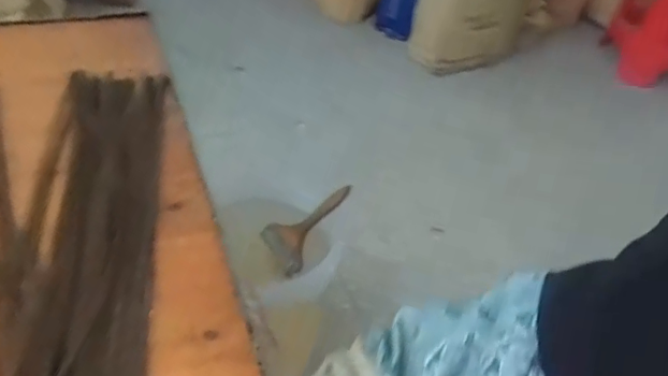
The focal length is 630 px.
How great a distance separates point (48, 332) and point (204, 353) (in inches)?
4.53

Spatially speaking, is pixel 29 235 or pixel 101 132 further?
pixel 101 132

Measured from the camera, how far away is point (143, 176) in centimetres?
61.1

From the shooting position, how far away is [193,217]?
0.597 m

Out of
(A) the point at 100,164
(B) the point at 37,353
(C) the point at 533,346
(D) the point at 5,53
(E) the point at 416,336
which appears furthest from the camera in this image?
(D) the point at 5,53

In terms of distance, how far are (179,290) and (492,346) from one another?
0.317 m

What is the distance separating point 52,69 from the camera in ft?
2.492

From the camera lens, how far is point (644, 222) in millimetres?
2539

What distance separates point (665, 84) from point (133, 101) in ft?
6.783

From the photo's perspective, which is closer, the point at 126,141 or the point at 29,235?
the point at 29,235

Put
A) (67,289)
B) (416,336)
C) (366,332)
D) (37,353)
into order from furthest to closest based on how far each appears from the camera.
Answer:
(366,332), (67,289), (37,353), (416,336)

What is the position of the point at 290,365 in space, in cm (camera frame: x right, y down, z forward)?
(-9.2, 37.6, 133.5)

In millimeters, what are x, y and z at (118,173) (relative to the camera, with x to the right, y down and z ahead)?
(-207, -14, 606)

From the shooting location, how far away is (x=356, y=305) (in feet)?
4.399

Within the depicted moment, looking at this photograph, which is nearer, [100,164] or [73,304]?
[73,304]

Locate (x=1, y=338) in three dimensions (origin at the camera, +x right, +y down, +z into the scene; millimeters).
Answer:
(-244, 111, 462)

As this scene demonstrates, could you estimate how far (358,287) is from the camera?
1.335 m

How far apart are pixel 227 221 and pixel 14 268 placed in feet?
2.447

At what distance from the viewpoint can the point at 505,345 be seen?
0.887 ft

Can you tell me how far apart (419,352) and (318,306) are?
3.417 feet

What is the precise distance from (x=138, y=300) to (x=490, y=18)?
6.299 feet

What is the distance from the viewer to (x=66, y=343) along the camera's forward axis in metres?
0.461

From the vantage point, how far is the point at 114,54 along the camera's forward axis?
0.785 metres
